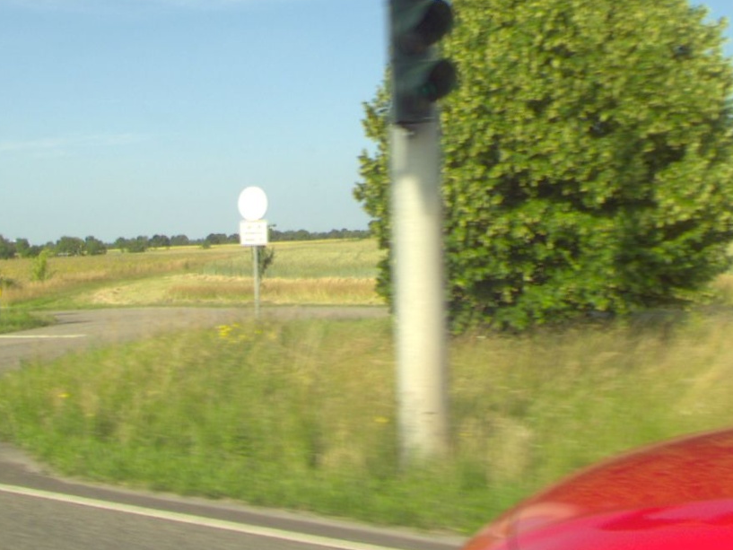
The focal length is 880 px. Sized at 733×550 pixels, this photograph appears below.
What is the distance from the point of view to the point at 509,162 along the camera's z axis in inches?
542

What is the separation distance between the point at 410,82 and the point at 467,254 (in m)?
8.06

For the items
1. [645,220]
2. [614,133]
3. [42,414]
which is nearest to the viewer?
[42,414]

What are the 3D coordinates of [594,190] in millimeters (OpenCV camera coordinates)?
(3420, -1241, 14085)

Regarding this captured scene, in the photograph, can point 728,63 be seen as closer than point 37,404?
No

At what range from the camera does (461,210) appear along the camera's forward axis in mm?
13564

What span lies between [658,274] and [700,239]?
85cm

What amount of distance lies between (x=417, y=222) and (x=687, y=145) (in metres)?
10.7

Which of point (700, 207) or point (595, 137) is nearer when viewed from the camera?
point (700, 207)

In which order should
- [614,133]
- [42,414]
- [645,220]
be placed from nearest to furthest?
1. [42,414]
2. [645,220]
3. [614,133]

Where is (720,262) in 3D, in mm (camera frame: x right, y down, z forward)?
(5498, -194, 14817)

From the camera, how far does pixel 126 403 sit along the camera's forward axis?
7786 mm

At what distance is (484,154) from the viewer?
1382cm

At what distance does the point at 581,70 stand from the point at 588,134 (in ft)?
3.60

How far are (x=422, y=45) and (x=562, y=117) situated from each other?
339 inches

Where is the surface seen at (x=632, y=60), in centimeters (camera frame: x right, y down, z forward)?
(401, -316, 1415)

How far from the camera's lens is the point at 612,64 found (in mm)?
13670

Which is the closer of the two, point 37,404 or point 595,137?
point 37,404

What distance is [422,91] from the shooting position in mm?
5858

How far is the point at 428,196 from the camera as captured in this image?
623 centimetres

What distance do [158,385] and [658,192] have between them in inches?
347

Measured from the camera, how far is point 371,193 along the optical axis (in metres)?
15.8

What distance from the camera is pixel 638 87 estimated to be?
13.8 meters
